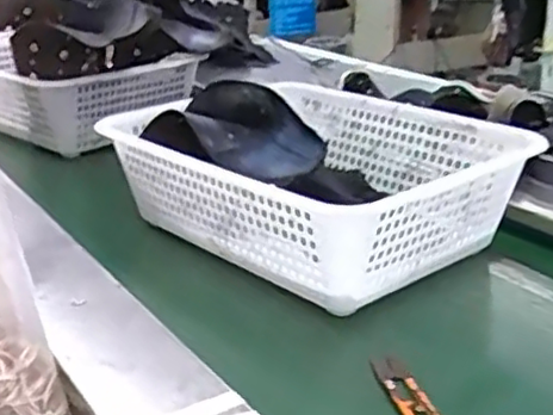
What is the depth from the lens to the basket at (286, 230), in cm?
79.7
